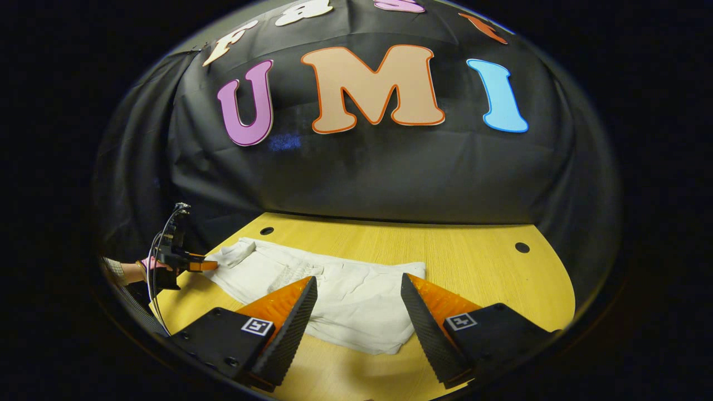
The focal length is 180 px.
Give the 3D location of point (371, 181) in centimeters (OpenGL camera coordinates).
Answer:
(4.3, 8.3, -52.6)

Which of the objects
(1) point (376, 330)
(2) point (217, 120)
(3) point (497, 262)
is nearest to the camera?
(1) point (376, 330)

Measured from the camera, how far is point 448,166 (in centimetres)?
44.7

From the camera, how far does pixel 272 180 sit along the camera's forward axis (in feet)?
1.947

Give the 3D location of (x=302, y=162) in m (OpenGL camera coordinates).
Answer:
(-0.168, 0.155, -0.532)

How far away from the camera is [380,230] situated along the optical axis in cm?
58.1

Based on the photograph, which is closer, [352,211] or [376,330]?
[376,330]

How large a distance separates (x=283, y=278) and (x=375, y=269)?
22.8 centimetres

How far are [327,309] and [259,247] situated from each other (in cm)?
34.0

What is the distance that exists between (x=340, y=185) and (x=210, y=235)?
75.9 centimetres

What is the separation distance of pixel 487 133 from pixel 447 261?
421 mm

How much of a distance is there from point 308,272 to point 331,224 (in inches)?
10.51

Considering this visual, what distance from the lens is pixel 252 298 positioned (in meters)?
0.314

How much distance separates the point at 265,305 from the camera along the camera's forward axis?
0.309ft

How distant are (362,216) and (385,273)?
264 mm

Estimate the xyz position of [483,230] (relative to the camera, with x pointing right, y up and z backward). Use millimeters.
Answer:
(430, -93, -495)

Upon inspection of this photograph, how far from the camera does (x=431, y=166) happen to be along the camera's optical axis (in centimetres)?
45.9

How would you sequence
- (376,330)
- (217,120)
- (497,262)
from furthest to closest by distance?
(217,120) → (497,262) → (376,330)

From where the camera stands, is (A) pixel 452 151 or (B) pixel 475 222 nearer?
(A) pixel 452 151

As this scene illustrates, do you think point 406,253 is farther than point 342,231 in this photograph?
No

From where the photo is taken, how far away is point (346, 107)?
41.6 cm

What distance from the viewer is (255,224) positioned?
675 millimetres

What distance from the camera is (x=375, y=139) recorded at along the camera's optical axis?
457 mm
